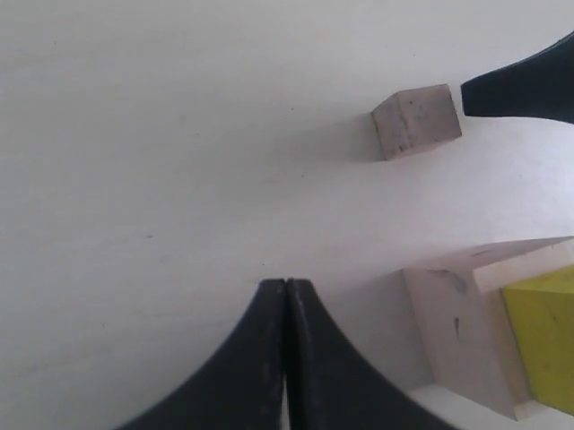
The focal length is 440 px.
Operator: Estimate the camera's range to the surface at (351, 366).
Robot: The surface at (351, 366) sits about 7.7 cm away.
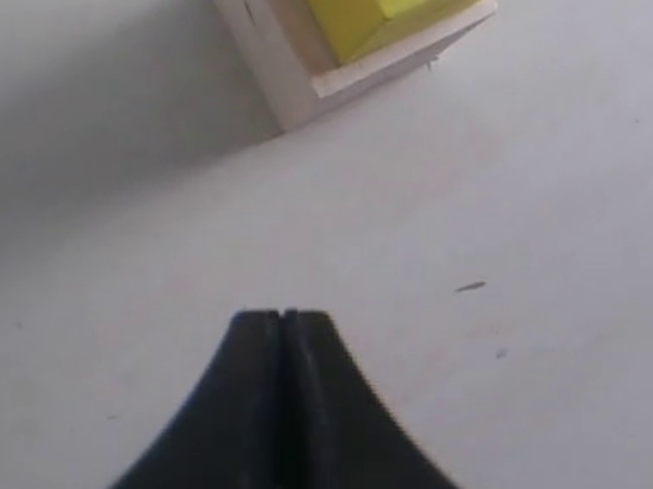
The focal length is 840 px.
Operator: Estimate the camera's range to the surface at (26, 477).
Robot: The surface at (26, 477) sits about 34.3 cm away.
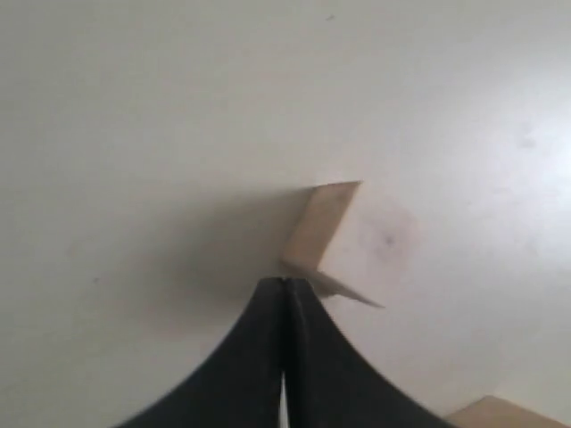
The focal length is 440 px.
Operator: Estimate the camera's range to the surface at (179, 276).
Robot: The surface at (179, 276) sits about 18.7 cm away.
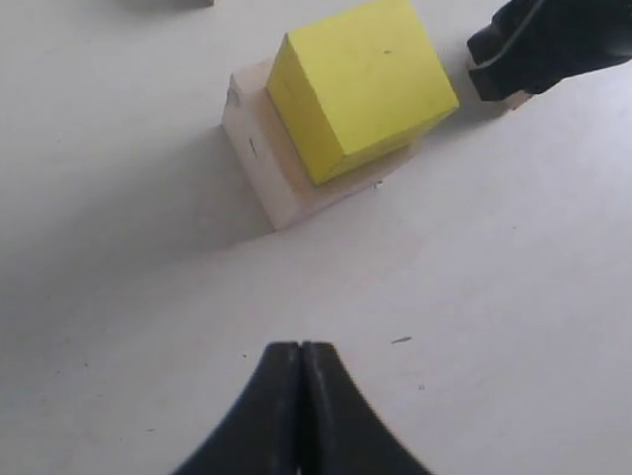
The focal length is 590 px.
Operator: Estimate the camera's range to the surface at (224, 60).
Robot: The surface at (224, 60) sits about 38.8 cm away.
